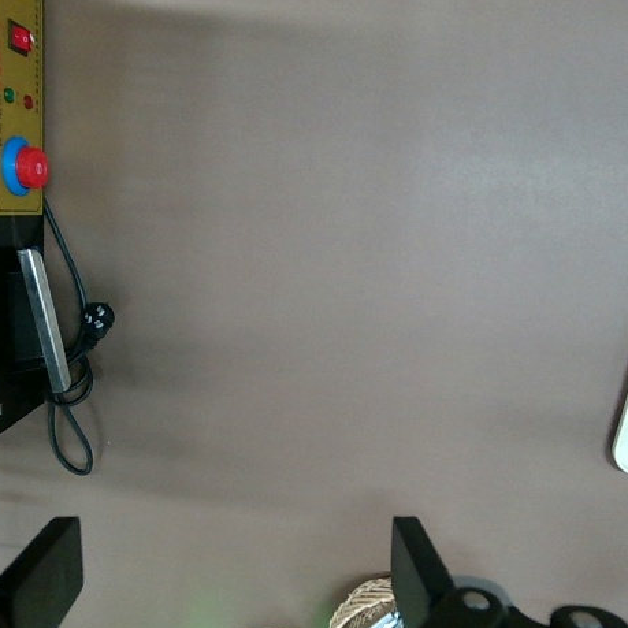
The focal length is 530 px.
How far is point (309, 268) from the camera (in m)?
0.598
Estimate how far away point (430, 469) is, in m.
0.642
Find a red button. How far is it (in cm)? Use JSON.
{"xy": [32, 163], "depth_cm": 51.9}
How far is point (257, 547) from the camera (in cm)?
68.1
